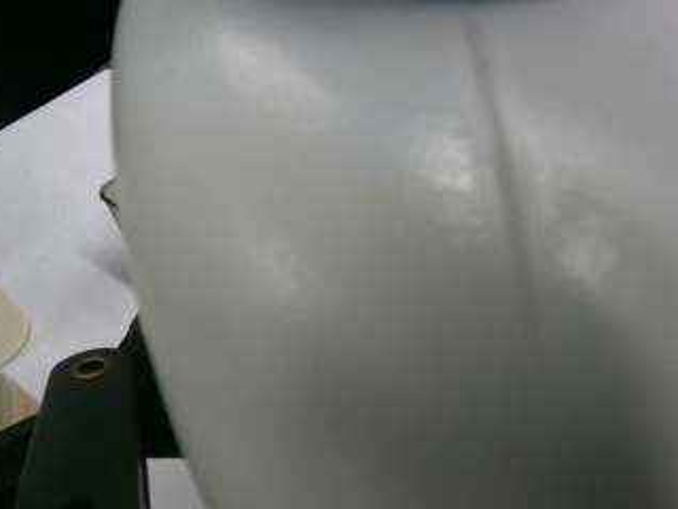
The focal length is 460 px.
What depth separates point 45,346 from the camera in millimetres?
322

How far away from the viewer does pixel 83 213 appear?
1.329 ft

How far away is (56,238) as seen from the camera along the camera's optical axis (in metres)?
0.385

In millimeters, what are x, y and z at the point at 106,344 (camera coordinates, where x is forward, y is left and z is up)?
(328, 173, -67)

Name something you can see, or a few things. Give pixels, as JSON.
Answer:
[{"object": "white bottle", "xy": [443, 264]}]

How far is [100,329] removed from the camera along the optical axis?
33.2 centimetres

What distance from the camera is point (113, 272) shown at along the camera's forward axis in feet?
1.200

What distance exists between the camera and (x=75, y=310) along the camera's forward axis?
13.43 inches

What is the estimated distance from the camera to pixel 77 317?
33.8 cm

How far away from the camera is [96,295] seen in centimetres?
35.0
